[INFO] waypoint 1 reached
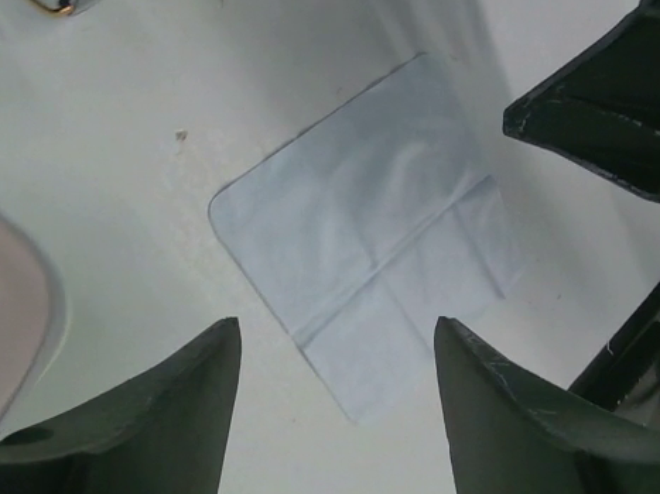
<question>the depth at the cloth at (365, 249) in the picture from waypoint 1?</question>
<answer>26.1 centimeters</answer>
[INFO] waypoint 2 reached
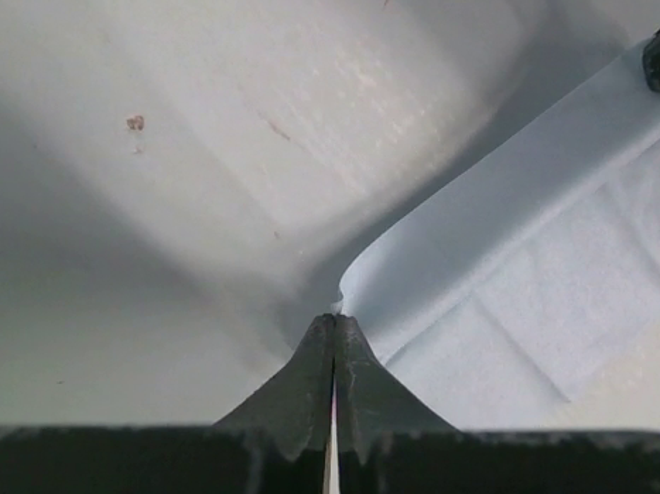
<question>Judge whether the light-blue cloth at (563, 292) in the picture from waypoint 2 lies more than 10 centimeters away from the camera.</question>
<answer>Yes</answer>
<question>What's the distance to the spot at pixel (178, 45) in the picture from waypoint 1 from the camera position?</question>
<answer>21.5 centimeters</answer>
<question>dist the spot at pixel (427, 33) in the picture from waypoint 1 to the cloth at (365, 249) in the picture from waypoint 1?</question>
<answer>11.0 centimeters</answer>
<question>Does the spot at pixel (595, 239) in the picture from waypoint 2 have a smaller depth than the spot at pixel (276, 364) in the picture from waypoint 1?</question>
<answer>Yes</answer>
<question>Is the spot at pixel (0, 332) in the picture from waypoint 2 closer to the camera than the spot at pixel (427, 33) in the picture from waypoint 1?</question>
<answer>Yes</answer>
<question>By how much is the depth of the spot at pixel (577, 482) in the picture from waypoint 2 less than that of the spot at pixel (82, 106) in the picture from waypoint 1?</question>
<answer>17.0 centimeters</answer>
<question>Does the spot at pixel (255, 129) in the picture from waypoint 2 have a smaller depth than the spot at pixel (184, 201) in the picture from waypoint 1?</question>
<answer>Yes</answer>
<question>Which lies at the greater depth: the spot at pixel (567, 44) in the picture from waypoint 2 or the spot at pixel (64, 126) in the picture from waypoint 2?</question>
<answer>The spot at pixel (567, 44) in the picture from waypoint 2</answer>
